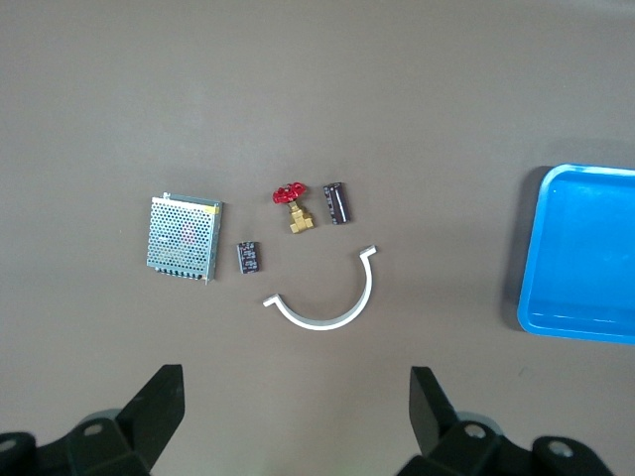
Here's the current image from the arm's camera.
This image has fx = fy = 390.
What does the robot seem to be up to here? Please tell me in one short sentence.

It seems to be getting ready to pick up small parts, perhaps to put them in the blue tray.

Tell me the distance from the viewpoint to point x=574, y=209.

0.592 m

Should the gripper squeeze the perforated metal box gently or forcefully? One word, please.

Gently

The electrolytic capacitor @ x=337, y=202 is how far from point x=270, y=282?

0.173 m

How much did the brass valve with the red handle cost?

Can't tell from a photo.

Please tell me the depth of the electrolytic capacitor @ x=337, y=202 as seen from the camera.

0.582 m

